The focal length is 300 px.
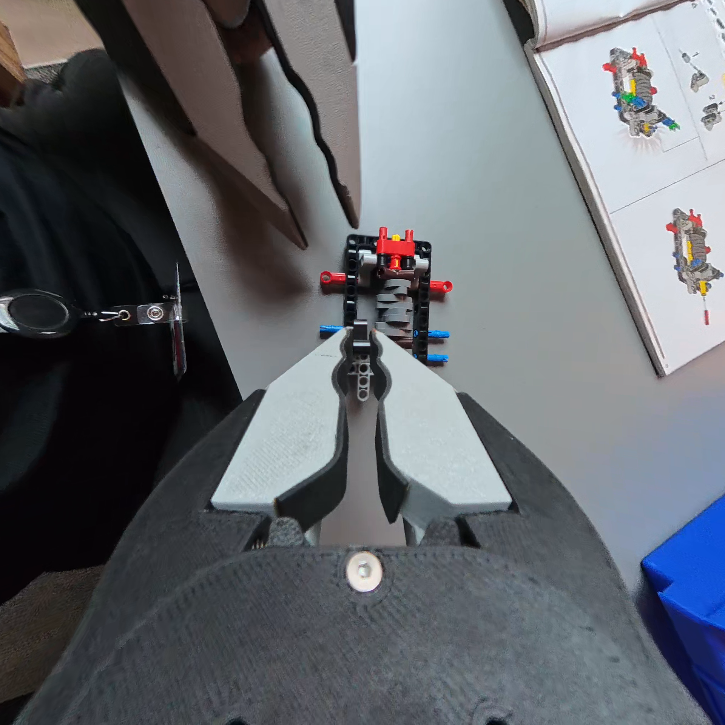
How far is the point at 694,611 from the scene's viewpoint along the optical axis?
0.620 ft

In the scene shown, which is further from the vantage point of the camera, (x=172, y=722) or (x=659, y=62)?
(x=659, y=62)

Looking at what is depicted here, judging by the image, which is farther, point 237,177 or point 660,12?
point 660,12

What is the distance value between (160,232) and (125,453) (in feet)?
0.63

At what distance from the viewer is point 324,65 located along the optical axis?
0.397ft

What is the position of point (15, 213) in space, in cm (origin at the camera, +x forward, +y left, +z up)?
(17.4, 19.8, 8.5)

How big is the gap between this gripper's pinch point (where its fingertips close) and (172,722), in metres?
0.13

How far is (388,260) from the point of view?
0.613ft

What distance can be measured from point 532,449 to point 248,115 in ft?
0.97

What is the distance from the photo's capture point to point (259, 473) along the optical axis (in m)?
0.07

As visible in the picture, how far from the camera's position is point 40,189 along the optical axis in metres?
0.20

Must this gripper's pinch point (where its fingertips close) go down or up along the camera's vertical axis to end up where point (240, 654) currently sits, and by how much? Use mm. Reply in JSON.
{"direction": "down", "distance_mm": 54}

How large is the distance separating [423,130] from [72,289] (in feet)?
0.81

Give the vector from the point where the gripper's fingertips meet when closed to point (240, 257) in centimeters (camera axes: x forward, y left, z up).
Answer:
(3.7, 7.6, 5.1)

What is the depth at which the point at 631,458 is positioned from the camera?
23.8cm

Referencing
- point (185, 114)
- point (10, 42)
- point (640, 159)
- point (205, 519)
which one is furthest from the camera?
point (10, 42)

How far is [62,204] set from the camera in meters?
0.21

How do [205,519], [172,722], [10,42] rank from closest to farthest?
1. [172,722]
2. [205,519]
3. [10,42]

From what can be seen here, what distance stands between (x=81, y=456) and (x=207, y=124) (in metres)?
0.20

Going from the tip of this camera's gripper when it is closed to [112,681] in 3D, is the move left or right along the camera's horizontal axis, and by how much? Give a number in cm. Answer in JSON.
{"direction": "left", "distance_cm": 3.2}

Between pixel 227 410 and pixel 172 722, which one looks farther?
pixel 227 410

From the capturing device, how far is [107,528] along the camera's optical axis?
9.97 inches

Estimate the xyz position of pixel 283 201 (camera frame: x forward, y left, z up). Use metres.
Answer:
(0.145, 0.037, 0.076)

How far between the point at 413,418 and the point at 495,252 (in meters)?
0.18

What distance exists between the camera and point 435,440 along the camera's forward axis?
79mm

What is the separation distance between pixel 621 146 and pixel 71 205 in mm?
406

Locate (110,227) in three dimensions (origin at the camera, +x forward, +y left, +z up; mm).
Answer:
(238, 198, 106)
